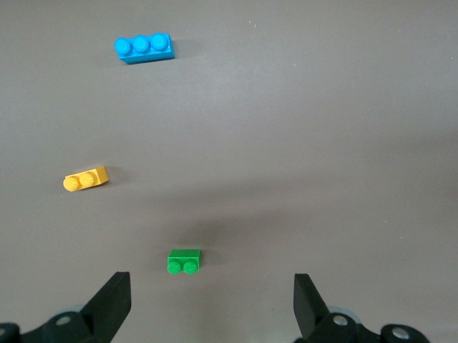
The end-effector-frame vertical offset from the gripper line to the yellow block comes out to 2.3 centimetres up.
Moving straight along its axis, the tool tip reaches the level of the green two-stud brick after 38.0 centimetres.
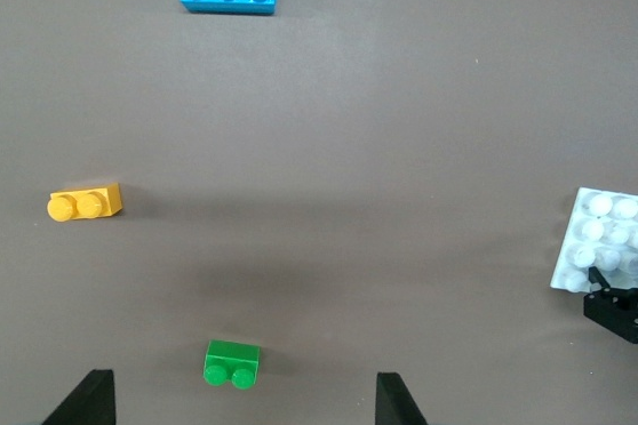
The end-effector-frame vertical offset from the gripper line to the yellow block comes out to 4.7 centimetres up.
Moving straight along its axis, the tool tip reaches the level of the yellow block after 30.6 centimetres.
